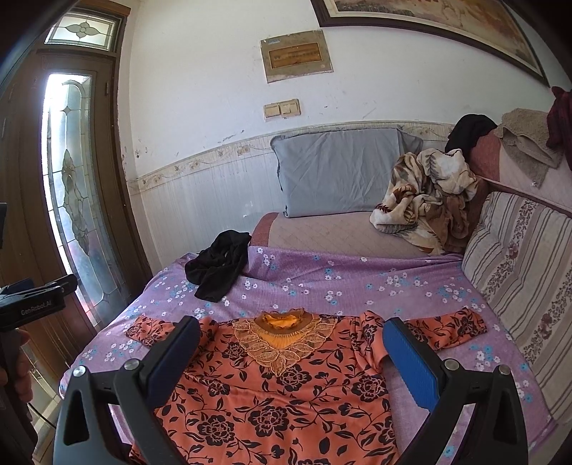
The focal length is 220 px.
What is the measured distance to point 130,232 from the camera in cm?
113.0

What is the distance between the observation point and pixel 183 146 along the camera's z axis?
103.4cm

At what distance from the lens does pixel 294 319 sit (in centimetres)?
60.5

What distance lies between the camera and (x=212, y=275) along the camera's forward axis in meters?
0.808

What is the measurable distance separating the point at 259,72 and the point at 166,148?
2.239 ft

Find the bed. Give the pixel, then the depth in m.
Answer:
[358, 286], 0.704 m

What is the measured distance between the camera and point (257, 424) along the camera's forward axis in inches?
12.17

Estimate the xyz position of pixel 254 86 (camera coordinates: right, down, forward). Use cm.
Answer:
(-18.1, -83.0, 86.2)

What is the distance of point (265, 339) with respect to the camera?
546 millimetres

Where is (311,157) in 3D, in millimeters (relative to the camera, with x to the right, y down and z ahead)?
(89, -399, 864)

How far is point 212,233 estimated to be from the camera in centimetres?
120.3

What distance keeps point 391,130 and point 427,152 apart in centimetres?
19.4

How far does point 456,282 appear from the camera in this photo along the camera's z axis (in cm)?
60.7

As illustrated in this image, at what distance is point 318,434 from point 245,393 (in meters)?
0.175

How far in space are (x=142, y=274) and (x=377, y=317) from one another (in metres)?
1.395

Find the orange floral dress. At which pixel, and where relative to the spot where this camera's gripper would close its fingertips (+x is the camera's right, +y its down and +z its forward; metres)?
(272, 404), offset (-0.035, 0.258, 0.220)

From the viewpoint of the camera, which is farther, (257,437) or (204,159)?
(204,159)

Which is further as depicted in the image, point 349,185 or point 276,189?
point 276,189

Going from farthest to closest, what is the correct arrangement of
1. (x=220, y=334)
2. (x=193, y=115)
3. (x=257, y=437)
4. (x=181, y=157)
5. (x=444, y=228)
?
(x=181, y=157) > (x=193, y=115) > (x=444, y=228) > (x=220, y=334) > (x=257, y=437)
